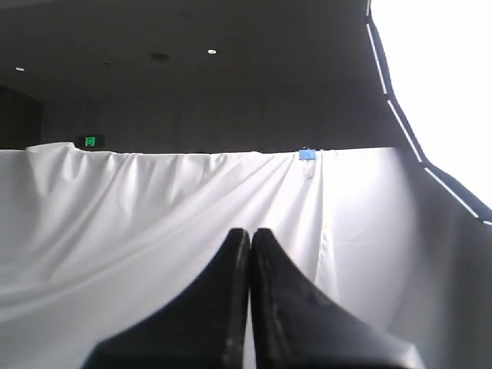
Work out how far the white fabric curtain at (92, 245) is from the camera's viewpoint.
about 116.9cm
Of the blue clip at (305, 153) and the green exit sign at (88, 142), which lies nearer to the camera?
the blue clip
